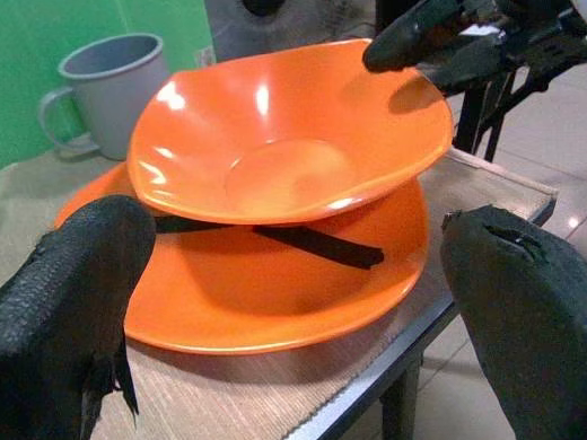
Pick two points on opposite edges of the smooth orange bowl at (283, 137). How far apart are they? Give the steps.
Physical span ≈ 18.0 cm
Edge pixels: (127, 166), (448, 108)
Span in pixels = √((448 − 127)² + (166 − 108)²) = 326 px
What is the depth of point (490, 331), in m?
0.08
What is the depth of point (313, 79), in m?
0.33
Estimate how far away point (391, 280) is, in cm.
22.5
